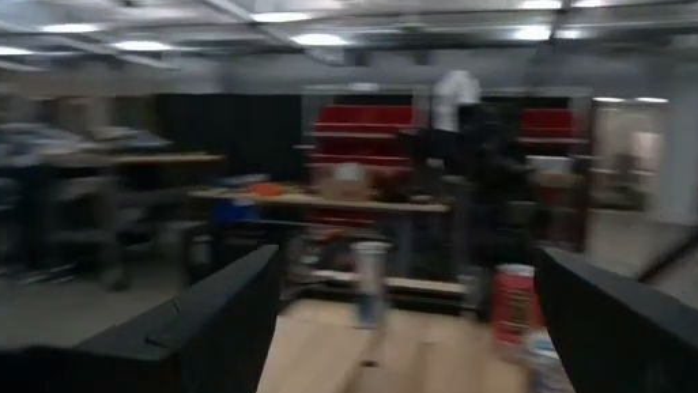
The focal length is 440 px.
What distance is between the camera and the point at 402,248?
131.48 inches

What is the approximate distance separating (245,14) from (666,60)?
4.278 meters

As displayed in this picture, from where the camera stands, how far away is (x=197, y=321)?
66 millimetres

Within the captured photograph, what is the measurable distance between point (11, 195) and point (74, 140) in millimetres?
594

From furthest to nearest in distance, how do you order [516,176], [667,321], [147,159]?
1. [147,159]
2. [516,176]
3. [667,321]

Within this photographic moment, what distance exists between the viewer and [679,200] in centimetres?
410.3

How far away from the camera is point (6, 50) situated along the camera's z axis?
15.827ft

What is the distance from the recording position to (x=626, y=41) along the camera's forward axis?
4220 mm

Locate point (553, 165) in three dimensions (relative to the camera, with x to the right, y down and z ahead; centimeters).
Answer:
(126.9, -19.4, 264.6)

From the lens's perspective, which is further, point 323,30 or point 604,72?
point 323,30

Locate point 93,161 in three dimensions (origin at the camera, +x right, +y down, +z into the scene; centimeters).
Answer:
(-192.2, -26.8, 344.6)

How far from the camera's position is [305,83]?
16.567 feet

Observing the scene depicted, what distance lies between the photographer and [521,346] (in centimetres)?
58.1

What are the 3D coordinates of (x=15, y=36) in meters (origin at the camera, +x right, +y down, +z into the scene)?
(-3.488, -1.688, 4.835)

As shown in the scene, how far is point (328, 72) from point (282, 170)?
1317mm

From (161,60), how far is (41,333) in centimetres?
336.0

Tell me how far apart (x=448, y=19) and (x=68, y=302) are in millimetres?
4199

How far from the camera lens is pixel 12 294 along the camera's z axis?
330.0 cm

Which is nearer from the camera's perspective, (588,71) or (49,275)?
(49,275)

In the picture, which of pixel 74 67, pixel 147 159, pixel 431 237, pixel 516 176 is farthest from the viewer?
pixel 74 67

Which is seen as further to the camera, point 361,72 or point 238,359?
point 361,72

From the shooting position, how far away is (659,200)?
4149 mm

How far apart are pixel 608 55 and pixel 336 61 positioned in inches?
113.10
